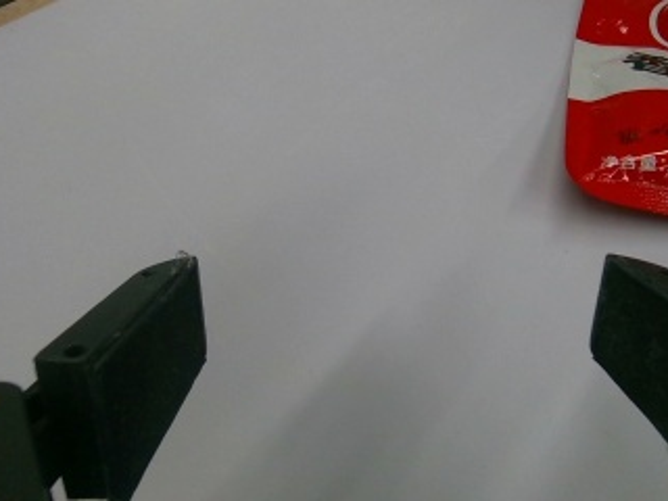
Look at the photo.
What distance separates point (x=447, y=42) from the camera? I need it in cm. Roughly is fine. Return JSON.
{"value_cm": 25}
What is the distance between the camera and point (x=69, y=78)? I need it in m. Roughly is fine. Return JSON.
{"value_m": 0.27}
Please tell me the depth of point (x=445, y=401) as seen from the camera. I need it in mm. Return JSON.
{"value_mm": 138}
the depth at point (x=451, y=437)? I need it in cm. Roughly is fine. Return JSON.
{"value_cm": 13}
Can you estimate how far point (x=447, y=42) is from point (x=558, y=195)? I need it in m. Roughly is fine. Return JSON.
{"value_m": 0.12}
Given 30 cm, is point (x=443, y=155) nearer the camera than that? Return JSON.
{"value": true}
